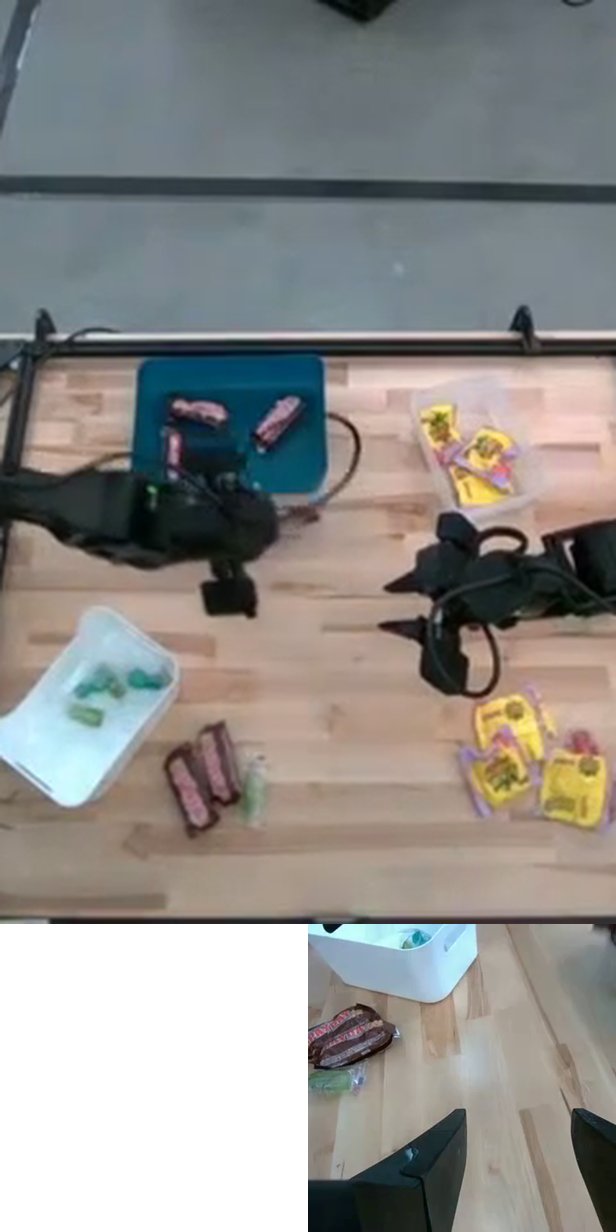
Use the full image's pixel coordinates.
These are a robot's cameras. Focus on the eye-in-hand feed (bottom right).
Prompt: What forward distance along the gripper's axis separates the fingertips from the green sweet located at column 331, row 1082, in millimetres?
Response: 172 mm more.

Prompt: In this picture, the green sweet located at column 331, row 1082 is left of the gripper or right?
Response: left

